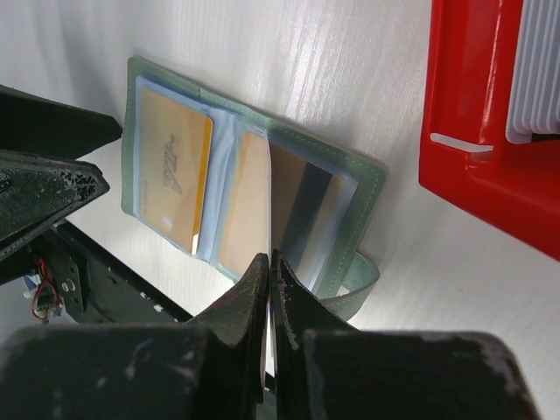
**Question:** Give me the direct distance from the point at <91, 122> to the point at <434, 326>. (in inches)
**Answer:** 8.8

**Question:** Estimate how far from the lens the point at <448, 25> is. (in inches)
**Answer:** 3.3

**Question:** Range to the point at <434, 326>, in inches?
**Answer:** 5.9

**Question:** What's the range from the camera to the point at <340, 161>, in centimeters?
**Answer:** 14.6

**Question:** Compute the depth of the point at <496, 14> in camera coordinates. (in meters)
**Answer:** 0.072

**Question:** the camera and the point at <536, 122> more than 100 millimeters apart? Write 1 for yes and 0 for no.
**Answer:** 0

